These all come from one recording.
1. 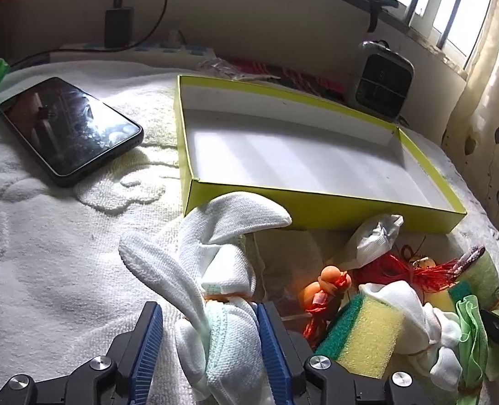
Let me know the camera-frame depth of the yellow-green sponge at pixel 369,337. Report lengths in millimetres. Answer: Approx. 107 millimetres
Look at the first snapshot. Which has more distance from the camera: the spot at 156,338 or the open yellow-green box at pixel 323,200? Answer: The open yellow-green box at pixel 323,200
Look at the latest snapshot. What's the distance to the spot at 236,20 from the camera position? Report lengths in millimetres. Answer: Approx. 449 millimetres
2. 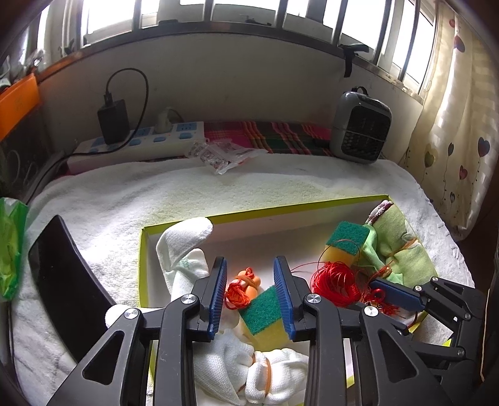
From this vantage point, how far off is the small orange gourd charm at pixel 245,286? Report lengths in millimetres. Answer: Approx. 128 millimetres
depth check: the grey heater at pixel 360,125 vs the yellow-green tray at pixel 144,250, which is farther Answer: The grey heater
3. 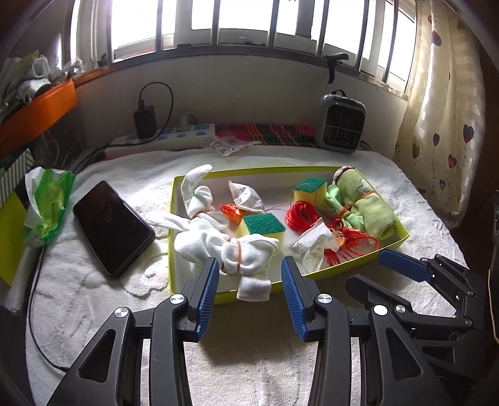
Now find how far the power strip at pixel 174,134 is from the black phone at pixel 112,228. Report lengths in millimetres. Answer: Approx. 254 millimetres
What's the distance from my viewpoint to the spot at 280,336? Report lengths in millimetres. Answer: Approx. 143 millimetres
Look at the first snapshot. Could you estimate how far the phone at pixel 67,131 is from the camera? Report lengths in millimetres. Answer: Approx. 174 millimetres
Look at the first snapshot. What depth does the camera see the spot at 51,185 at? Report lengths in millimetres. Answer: Approx. 150 millimetres
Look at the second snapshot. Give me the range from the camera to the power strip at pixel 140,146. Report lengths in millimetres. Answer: Approx. 242 millimetres
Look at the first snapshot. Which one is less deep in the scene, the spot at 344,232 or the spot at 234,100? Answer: The spot at 344,232
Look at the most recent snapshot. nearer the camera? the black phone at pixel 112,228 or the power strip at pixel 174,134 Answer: The black phone
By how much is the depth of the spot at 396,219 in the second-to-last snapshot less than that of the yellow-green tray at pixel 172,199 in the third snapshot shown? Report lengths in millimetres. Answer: 47 millimetres
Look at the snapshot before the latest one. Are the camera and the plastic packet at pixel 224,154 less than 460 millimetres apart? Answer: Yep
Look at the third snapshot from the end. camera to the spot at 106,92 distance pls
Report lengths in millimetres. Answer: Approx. 259 millimetres
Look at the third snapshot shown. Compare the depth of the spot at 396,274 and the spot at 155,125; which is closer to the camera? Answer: The spot at 396,274
